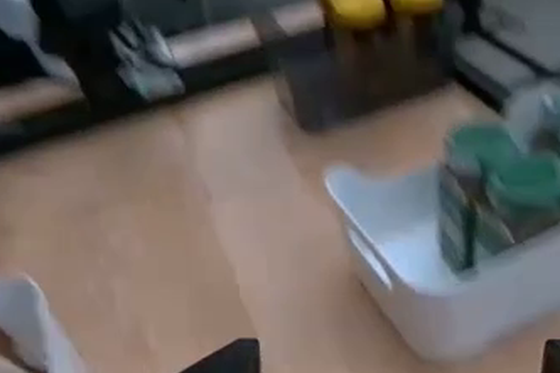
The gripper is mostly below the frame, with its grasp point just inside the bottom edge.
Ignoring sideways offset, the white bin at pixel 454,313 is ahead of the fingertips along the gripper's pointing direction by 18.5 cm.
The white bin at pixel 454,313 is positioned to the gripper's right.
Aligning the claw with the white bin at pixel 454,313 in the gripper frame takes 4.7 cm right and 7.8 cm down.
